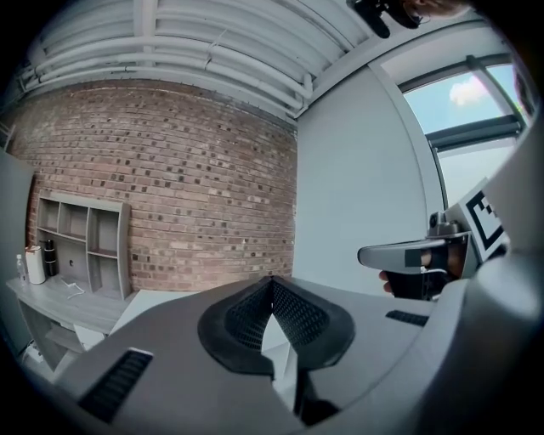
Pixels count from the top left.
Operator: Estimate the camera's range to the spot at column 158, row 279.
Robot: It's 25.5 inches away.
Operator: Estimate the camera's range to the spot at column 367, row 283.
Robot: It's 26.5 inches away.
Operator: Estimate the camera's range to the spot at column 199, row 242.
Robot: It's 32.2 inches away.
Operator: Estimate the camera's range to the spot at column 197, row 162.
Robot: It's 32.7 inches away.
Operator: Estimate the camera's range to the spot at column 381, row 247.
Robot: It's 4.6 inches away.
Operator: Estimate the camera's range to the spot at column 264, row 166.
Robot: It's 44.4 inches away.
